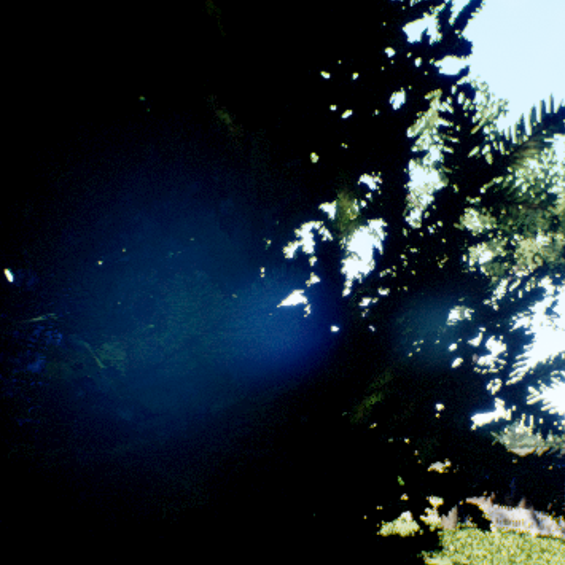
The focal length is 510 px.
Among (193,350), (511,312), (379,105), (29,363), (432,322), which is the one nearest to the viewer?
(432,322)

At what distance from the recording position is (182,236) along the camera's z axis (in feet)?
9.07

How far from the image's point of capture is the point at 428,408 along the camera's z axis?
3.26 ft

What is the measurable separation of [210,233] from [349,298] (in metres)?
0.55

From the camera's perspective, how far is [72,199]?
112 inches

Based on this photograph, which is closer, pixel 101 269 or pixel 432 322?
pixel 432 322

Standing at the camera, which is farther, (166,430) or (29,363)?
(29,363)

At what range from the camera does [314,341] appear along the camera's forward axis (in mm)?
1689

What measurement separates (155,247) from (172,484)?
1.44 meters

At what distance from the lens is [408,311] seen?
53.3 inches

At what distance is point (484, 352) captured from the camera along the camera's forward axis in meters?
1.54

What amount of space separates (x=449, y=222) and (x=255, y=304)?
0.62 metres

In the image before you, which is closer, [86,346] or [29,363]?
[86,346]

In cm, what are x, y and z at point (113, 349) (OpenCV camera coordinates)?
(-47, 20, 155)

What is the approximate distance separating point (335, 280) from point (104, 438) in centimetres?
111

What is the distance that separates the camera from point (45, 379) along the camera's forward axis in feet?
5.36

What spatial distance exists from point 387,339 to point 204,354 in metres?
0.64

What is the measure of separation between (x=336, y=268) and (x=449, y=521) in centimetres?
2707

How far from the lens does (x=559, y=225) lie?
23.9 m

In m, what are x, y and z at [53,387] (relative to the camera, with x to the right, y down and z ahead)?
(-0.69, 0.33, 1.69)

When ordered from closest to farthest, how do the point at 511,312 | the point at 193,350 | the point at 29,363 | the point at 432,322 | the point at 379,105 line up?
the point at 432,322 → the point at 379,105 → the point at 511,312 → the point at 193,350 → the point at 29,363

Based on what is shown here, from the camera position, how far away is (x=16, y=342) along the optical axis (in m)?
2.71

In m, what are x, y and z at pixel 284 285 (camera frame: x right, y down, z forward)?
(0.01, 0.01, 1.53)
